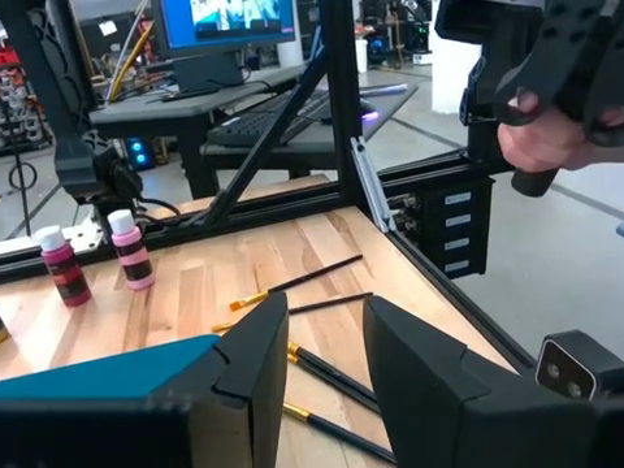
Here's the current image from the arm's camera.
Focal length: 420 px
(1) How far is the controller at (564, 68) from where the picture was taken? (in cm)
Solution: 21.1 cm.
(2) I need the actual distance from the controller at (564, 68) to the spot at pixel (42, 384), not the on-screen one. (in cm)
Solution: 38.7 cm.
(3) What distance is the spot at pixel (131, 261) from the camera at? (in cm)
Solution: 50.6 cm.
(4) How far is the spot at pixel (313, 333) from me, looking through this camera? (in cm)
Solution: 40.9 cm.
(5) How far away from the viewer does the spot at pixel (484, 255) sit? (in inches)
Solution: 29.7 in.
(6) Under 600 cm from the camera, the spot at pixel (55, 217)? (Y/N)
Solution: Y.
